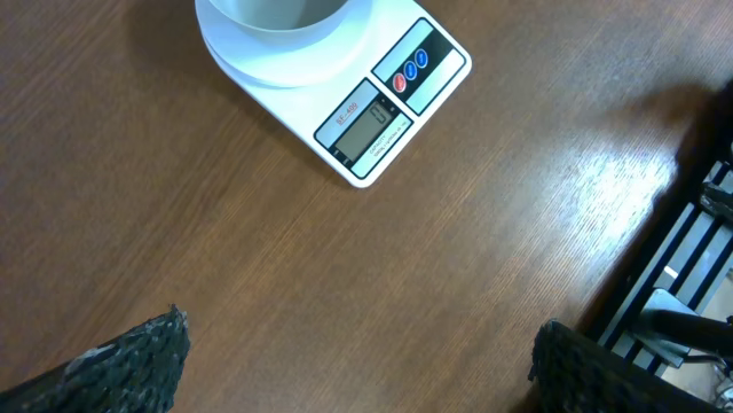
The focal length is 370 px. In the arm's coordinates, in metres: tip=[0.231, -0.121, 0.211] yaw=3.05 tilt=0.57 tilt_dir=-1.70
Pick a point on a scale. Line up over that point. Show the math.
Scale: pixel (355, 86)
Where the gripper would land: (359, 276)
Gap right in the picture ≈ -0.005 m
Gap up in the picture ≈ 0.155 m
Picture right, in the arm's axes = (cos(yaw), sin(yaw)) = (cos(3.05), sin(3.05)) = (-0.996, 0.091)
Picture up, in the arm's axes = (-sin(yaw), cos(yaw)) = (-0.091, -0.996)
Move = gap right · picture right + gap up · picture up = -0.005 · (-0.996, 0.091) + 0.155 · (-0.091, -0.996) = (-0.009, -0.155) m
Target = tip + move = (0.231, -0.121) + (-0.009, -0.155) = (0.222, -0.276) m
Length of the move = √((-0.009)² + (-0.155)²) = 0.155 m
Already lined up (within 0.02 m)? 0.155 ≥ 0.02, so no
